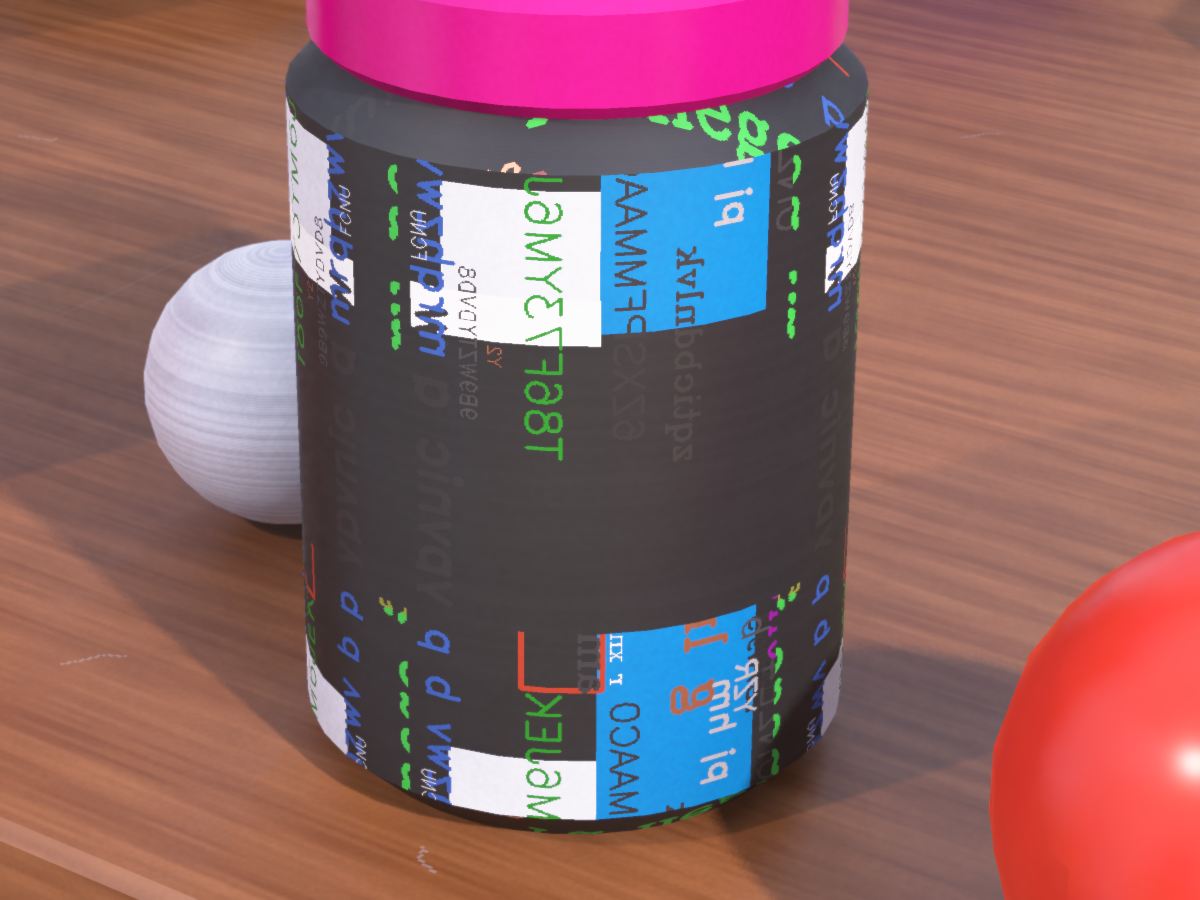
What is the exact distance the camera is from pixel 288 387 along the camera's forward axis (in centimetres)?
45.5

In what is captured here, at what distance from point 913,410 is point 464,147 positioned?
0.175 m

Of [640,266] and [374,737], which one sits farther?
[374,737]

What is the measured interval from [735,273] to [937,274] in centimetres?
21.0

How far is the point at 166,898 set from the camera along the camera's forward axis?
390 mm

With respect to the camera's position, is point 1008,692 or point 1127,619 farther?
point 1008,692

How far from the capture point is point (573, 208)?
1.178 ft

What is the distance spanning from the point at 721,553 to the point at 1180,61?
1.099 feet

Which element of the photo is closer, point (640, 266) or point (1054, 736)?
point (1054, 736)

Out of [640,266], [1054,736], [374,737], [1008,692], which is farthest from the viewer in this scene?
[1008,692]

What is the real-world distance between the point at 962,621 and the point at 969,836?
5.8 cm

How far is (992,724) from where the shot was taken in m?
0.428

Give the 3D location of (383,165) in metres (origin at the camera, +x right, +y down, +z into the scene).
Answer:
(-0.025, -0.033, 0.365)

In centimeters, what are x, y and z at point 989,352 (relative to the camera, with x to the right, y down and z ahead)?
(6.7, -1.7, 54.1)

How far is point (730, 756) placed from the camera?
39.7 centimetres

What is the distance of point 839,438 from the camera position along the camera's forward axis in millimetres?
396

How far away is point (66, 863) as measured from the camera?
1.306 feet

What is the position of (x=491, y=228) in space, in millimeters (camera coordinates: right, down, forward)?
(-12, -25, 361)

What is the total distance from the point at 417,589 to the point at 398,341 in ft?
0.108

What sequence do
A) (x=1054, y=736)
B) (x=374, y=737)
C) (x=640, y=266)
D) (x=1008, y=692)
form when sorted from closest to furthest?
(x=1054, y=736)
(x=640, y=266)
(x=374, y=737)
(x=1008, y=692)

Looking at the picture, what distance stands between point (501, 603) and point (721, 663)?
0.096ft

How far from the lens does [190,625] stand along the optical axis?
451mm

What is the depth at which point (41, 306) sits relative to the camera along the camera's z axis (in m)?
0.557
